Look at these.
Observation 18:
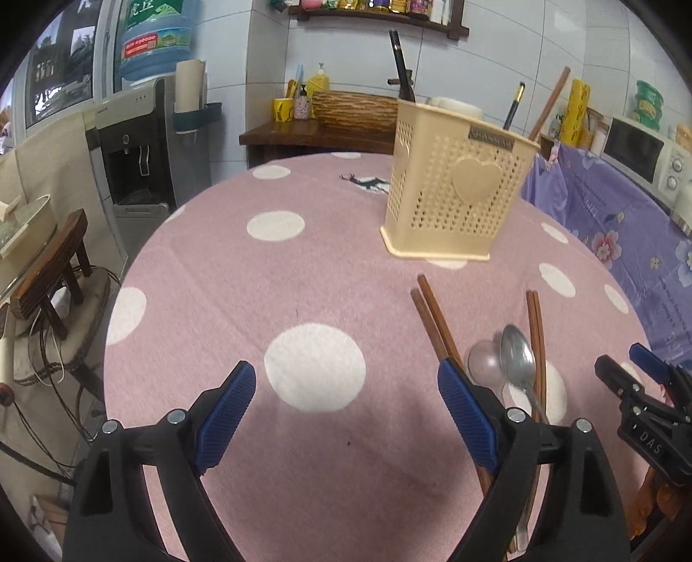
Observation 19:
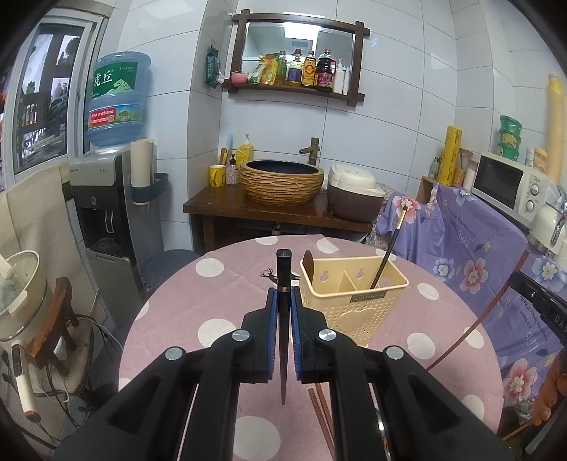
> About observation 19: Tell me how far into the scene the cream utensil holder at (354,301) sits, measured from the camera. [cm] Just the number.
24.5
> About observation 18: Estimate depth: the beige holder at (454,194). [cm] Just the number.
22.5
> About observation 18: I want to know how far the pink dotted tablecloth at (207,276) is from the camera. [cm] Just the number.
22.5
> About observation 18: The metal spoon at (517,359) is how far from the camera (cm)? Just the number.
17.0
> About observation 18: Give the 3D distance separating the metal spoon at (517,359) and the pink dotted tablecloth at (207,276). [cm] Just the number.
27.6
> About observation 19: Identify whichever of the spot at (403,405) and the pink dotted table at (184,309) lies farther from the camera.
pink dotted table at (184,309)
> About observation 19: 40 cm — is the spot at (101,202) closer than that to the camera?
No
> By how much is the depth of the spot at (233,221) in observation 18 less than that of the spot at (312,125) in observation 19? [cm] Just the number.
78.1
